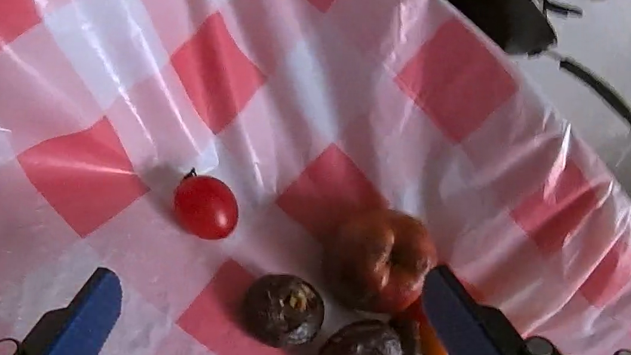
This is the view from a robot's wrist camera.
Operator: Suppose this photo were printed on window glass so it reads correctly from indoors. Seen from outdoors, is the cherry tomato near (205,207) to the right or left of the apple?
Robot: right
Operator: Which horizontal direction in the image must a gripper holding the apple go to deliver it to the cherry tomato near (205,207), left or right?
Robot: left
